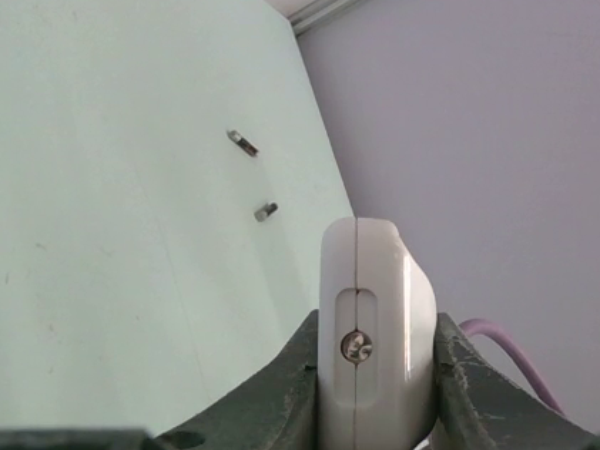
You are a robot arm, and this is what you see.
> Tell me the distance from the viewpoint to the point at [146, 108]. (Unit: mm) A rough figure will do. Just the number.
595
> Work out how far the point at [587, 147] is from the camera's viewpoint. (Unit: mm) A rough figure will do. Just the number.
810
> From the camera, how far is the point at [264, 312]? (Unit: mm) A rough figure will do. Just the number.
620
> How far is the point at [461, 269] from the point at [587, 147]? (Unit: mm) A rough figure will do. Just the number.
249
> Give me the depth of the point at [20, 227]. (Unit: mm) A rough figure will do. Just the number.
427
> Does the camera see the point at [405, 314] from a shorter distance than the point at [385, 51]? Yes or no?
Yes
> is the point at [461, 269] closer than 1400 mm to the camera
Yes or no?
Yes
